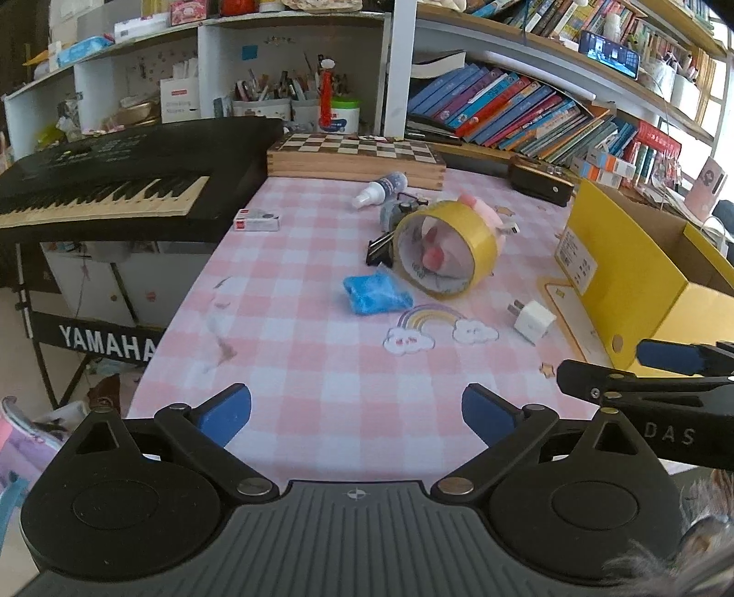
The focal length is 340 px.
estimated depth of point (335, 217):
42.1 centimetres
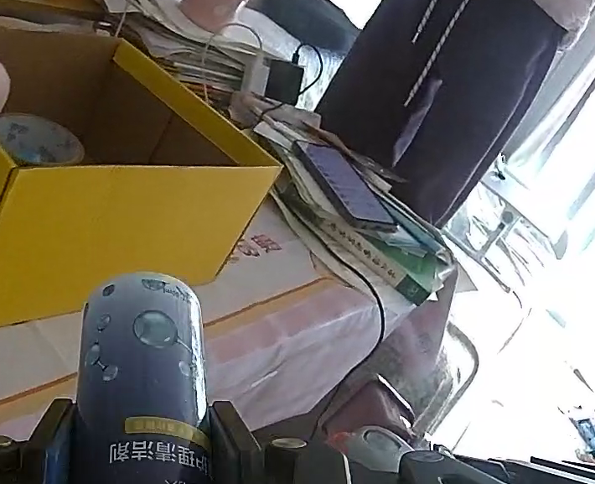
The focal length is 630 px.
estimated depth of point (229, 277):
53.7 centimetres
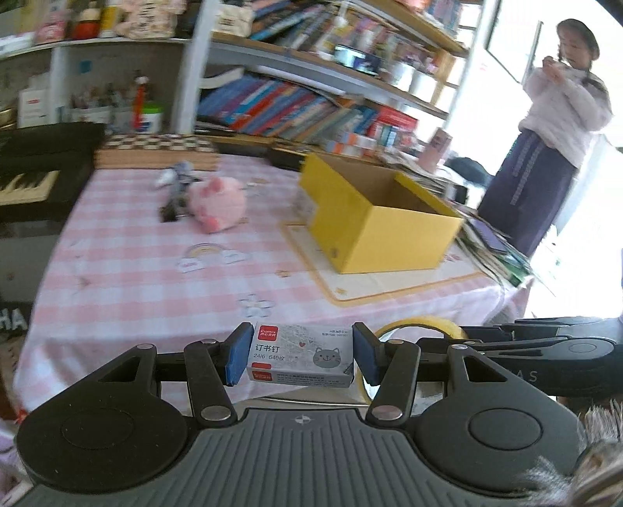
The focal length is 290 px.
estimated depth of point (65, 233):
32.4 centimetres
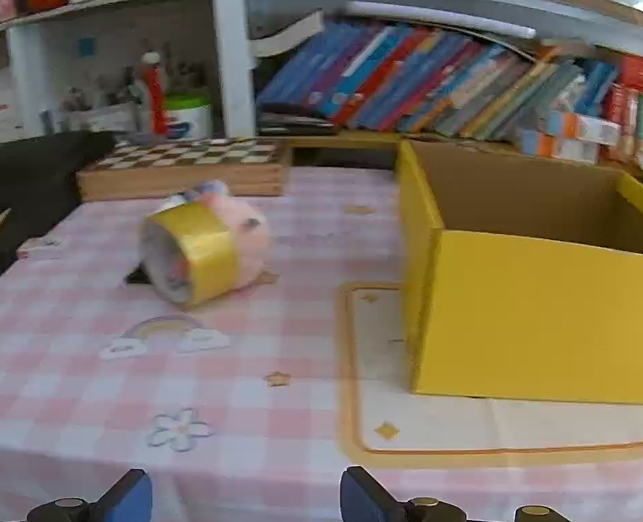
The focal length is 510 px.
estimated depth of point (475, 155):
45.3 centimetres
